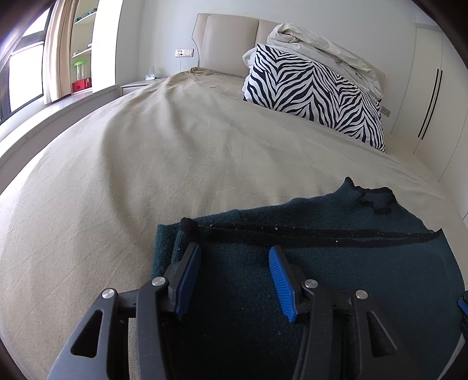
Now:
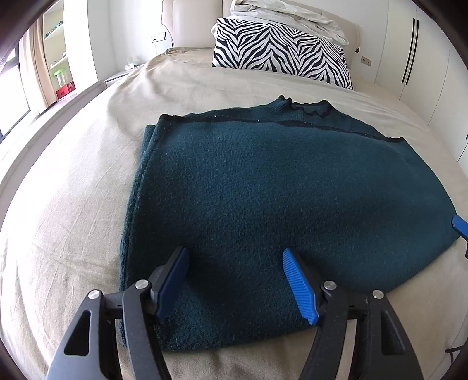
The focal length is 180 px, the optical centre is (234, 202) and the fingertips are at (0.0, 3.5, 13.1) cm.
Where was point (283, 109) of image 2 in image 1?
[354, 205]
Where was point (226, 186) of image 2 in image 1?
out of view
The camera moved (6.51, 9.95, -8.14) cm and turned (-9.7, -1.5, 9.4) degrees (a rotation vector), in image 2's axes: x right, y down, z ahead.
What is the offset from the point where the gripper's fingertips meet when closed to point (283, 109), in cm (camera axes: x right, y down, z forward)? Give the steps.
Match in image 1: (354, 205)
Lens distortion: too large to triangulate
Estimated depth ≈ 25.0 cm
Right of the camera ≈ 7.9 cm
Down from the camera ≈ -14.8 cm
From the fingertips = (right, down, depth) - fingertips = (7.9, -14.8, 25.0) - (0.0, 3.5, 13.1) = (7.9, -18.3, 11.9) cm
Between the fingers? no
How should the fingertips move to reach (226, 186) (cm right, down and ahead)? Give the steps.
Match in image 1: out of view, so can't triangulate
Estimated depth ≈ 14.4 cm
Right of the camera = (x - centre x) · depth / focal length = (226 - 234) · 14.4 / 180 = -0.6 cm
Down from the camera = (y - centre y) · depth / focal length = (186 - 202) · 14.4 / 180 = -1.3 cm
From the fingertips = (right, down, depth) - fingertips = (-0.6, -1.3, 14.4) - (0.0, 3.5, 13.1) = (-0.6, -4.8, 1.3) cm
Between the fingers? no
